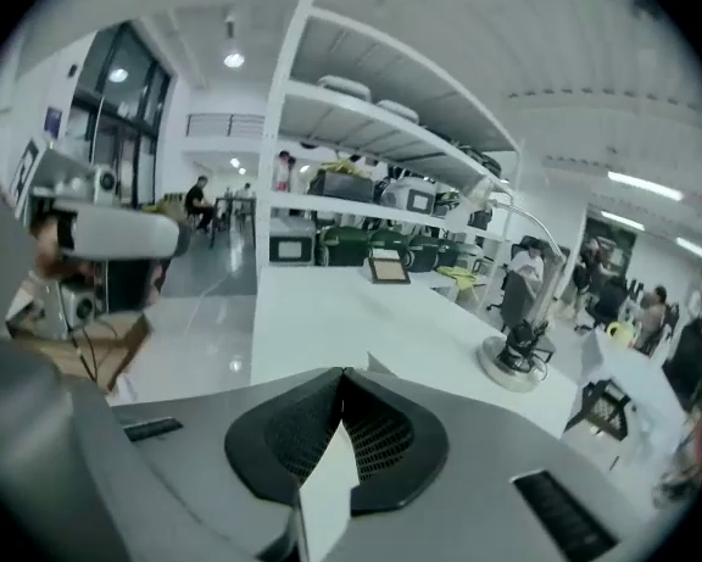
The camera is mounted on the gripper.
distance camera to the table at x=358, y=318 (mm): 437
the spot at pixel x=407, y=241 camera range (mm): 1180
